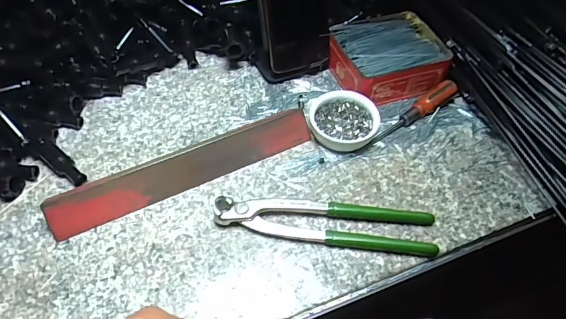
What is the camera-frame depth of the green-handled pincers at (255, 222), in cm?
37.8
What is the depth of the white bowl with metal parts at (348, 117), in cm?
44.3
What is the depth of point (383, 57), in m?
0.47
